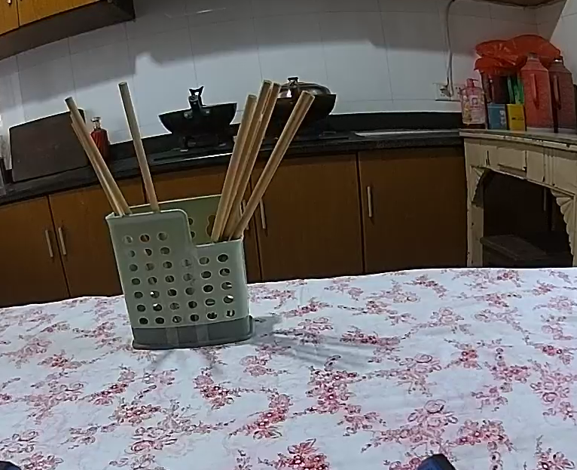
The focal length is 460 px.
<question>what depth is the point at (437, 24) at
Report lengths in feet. No need to be exact.</question>
<answer>7</answer>
<question>How much distance separates the camera from the point at (316, 456), in feet? No need to be exact.</question>
<answer>1</answer>
<question>Is the point at (398, 327) out past 2.5 feet from the camera? Yes or no?</question>
<answer>no</answer>
<question>The point at (32, 167) further away than the point at (433, 235)? Yes or no?</question>
<answer>yes</answer>
<question>Depth reading at the point at (4, 107), in feet? No need to be exact.</question>
<answer>7</answer>
<question>Please tell me the depth of the point at (12, 150) as seen from the camera. Report lengths in feet. No need to be exact.</question>
<answer>7</answer>
